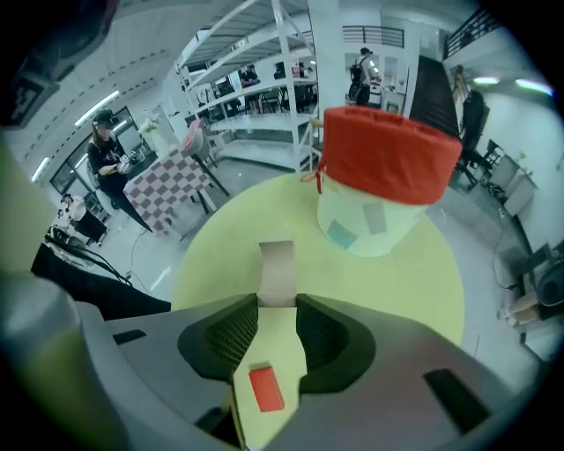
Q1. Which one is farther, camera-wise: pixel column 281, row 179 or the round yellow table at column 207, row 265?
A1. pixel column 281, row 179

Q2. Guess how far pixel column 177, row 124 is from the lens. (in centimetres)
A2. 294.6 centimetres

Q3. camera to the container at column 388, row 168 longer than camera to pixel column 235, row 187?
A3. no

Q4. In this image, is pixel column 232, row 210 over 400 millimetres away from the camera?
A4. no

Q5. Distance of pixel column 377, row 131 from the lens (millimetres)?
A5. 75 millimetres

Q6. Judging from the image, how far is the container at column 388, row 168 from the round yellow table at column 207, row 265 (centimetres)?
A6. 28.9 centimetres

